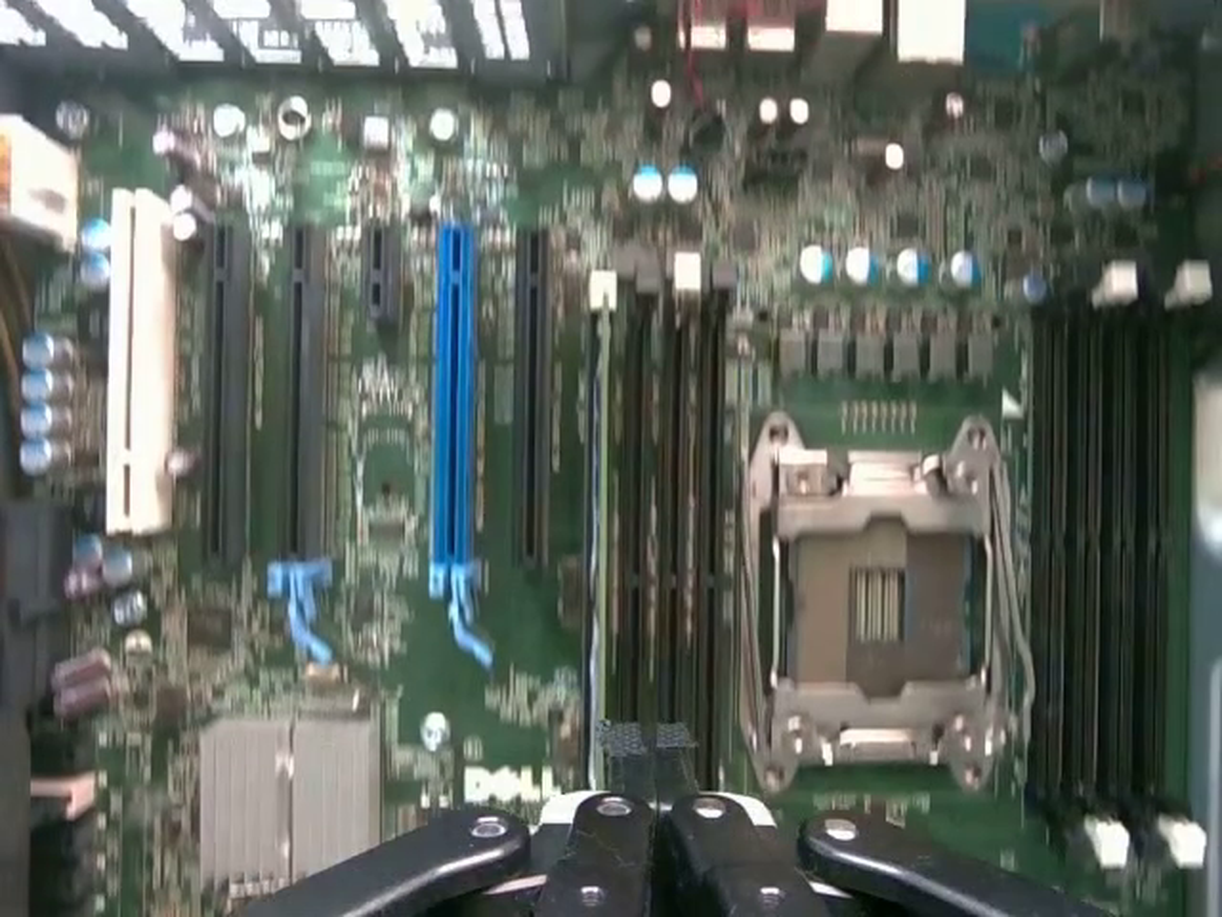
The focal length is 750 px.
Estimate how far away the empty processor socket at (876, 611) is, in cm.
20.3
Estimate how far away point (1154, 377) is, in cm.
20.8
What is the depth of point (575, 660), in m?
0.205
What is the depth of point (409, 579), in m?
0.204
